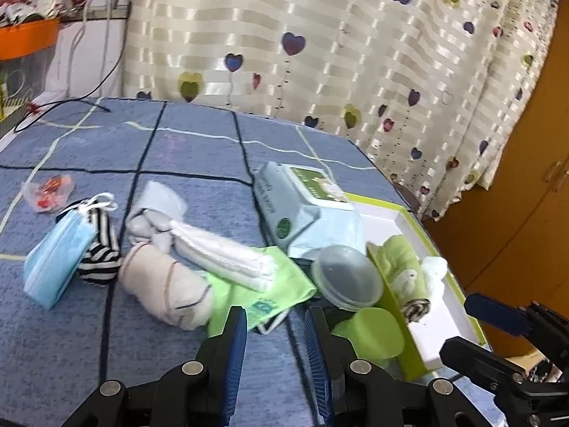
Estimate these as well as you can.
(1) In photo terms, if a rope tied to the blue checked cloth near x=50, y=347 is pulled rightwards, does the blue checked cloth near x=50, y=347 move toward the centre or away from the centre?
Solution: toward the centre
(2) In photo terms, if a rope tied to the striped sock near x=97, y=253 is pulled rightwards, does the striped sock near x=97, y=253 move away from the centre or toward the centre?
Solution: toward the centre
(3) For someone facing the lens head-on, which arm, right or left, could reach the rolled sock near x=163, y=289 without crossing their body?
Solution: right
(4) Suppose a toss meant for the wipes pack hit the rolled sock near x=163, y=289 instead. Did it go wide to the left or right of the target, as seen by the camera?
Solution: left
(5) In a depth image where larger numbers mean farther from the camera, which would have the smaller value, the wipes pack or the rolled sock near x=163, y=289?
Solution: the rolled sock
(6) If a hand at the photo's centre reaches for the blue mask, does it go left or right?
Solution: left
